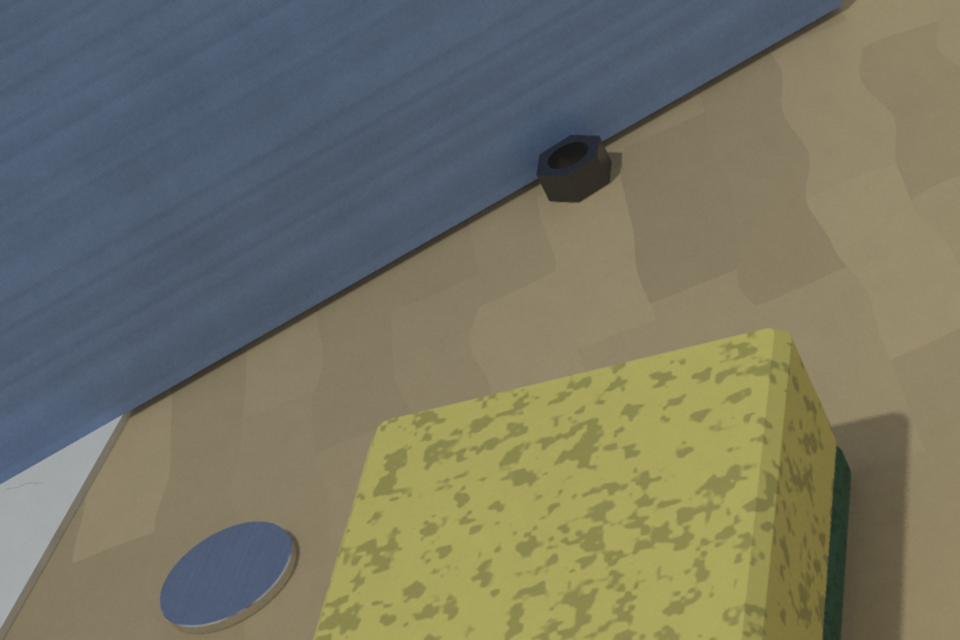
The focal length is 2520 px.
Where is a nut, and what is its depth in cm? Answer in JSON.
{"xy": [574, 168], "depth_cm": 48.7}
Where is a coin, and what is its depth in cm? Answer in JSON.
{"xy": [227, 577], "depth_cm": 43.6}
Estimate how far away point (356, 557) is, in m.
0.375
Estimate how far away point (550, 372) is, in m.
0.448
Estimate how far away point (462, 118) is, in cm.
49.0
